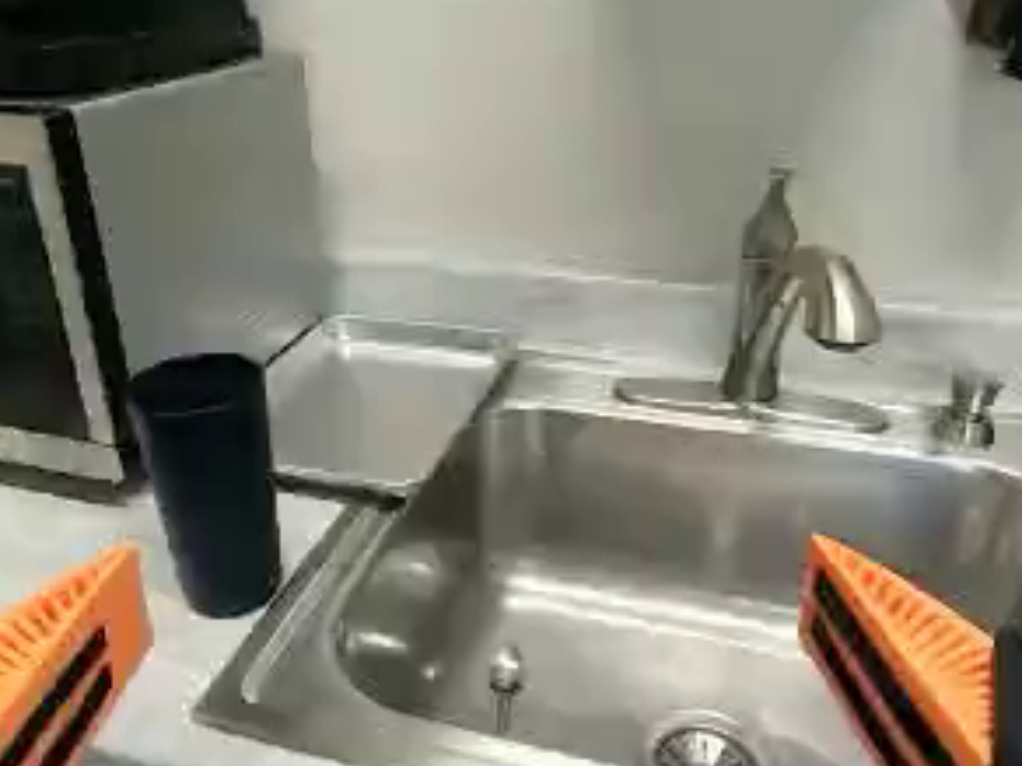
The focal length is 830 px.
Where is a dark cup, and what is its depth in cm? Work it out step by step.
Location: (211, 529)
Edge pixels: (192, 356), (228, 613)
Size in the image = sqrt((228 - 192)^2 + (613 - 356)^2) = 260 px
Real size ≈ 17.8 cm
Depth = focal length * real size / size in the image = 830 * 17.8 / 260 = 56.8 cm
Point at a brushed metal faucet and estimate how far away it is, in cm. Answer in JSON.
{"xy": [820, 285], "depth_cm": 59.7}
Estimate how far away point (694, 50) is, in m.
0.807
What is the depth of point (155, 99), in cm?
64.4
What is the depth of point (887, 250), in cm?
83.6
